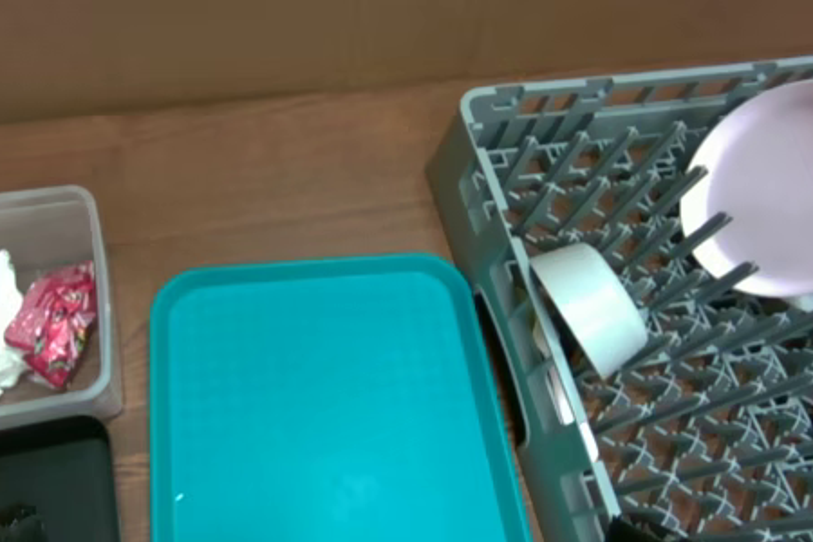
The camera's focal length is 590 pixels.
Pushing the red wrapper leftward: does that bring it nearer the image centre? no
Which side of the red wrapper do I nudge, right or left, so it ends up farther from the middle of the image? right
